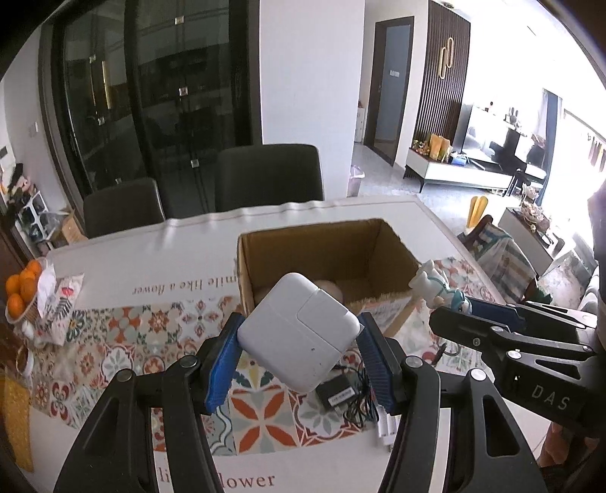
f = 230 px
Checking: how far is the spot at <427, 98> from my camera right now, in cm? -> About 183.0 centimeters.
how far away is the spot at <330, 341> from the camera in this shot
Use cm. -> Its depth is about 9.5 centimeters.
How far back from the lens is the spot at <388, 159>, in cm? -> Somewhere near 292.1 centimeters.
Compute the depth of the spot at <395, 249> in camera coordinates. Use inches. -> Roughly 13.5 inches.
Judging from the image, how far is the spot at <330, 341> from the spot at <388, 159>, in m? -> Around 3.398 meters.
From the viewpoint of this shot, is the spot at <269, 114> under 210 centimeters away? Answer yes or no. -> Yes.
